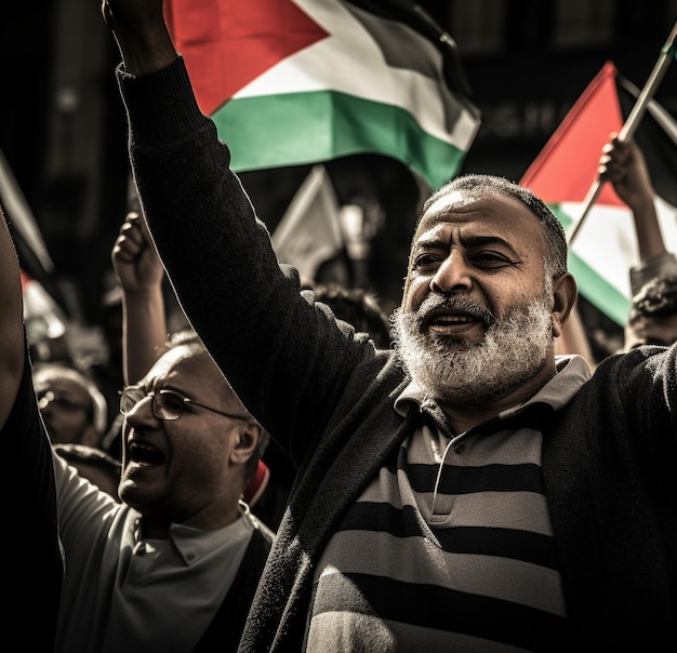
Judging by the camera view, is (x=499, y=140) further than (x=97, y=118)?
No

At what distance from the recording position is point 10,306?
1616 millimetres

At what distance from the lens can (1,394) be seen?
5.26 feet

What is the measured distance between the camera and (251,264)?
2.00 meters

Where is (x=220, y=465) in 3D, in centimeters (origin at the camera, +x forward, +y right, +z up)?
(259, -29, -34)

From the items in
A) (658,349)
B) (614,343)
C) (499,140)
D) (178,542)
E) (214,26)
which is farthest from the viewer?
(499,140)

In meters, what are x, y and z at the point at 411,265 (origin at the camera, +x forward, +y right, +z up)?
(2.21, 0.15, 0.13)

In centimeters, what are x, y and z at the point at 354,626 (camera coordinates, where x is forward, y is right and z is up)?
(178, 3, -51)

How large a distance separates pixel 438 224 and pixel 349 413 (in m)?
0.44

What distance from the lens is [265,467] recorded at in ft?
10.2

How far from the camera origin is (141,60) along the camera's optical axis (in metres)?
1.92

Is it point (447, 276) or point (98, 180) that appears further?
point (98, 180)

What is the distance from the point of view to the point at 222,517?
2.58 m

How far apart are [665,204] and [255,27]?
6.66 ft

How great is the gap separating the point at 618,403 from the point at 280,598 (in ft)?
2.31

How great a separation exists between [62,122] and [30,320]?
14751mm

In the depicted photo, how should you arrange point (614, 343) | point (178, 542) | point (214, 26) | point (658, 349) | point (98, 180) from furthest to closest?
point (98, 180) → point (614, 343) → point (214, 26) → point (178, 542) → point (658, 349)

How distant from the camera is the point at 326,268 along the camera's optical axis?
31.5 feet

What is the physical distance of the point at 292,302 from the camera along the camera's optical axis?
208 cm

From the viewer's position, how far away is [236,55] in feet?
12.2

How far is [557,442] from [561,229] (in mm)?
593

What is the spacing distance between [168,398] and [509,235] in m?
0.98

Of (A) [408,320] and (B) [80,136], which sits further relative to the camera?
(B) [80,136]
